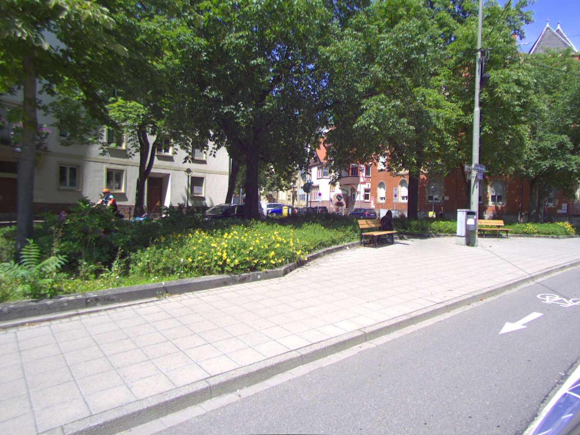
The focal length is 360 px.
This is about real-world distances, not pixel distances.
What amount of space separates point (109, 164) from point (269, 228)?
20346 millimetres

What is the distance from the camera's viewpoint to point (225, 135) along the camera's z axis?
13622 millimetres

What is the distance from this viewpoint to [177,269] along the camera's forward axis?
5.83 meters

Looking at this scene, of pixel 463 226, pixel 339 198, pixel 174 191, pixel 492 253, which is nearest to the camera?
pixel 492 253

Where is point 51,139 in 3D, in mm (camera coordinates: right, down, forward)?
(-14633, -4602, 21929)

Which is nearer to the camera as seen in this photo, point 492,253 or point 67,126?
point 492,253

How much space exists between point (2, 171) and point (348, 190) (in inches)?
1880

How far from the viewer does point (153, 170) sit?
27.5 m

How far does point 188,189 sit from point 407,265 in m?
24.3

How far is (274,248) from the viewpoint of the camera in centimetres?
708

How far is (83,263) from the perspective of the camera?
18.5 ft

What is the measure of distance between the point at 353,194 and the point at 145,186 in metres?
39.3

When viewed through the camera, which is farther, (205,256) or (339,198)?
(339,198)

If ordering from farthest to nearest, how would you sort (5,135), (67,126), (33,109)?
(5,135) > (67,126) > (33,109)

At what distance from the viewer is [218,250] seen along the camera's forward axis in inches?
243

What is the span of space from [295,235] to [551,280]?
5.69 metres

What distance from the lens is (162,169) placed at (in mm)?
28043

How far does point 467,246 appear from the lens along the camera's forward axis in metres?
12.8

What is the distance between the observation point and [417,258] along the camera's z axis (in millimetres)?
9380

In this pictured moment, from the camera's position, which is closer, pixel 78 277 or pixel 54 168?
pixel 78 277

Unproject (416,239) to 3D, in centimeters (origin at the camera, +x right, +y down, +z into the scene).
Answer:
(501, 82, 1436)

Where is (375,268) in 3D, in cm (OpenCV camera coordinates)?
(182, 105, 773)

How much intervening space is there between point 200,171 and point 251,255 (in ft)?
82.9
